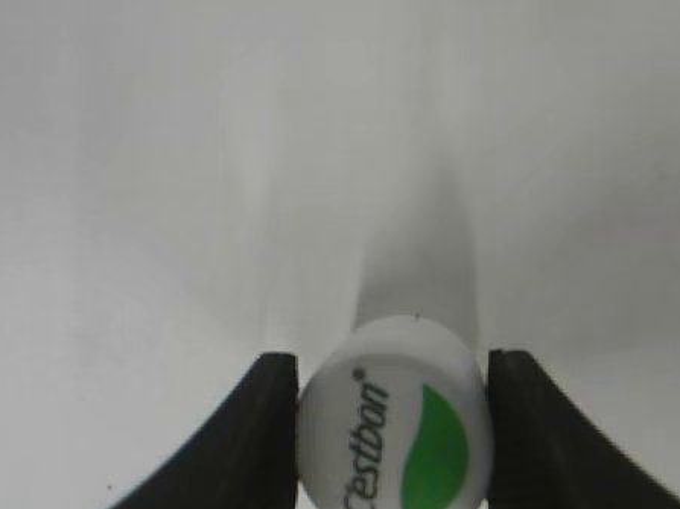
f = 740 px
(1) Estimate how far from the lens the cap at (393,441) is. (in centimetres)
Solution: 10.8 cm or so.
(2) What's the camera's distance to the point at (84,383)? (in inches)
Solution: Roughly 6.0 in from the viewpoint.
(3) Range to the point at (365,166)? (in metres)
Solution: 0.131 m, roughly.
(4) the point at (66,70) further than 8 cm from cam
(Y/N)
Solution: Y
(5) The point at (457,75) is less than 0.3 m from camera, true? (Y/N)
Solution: Y
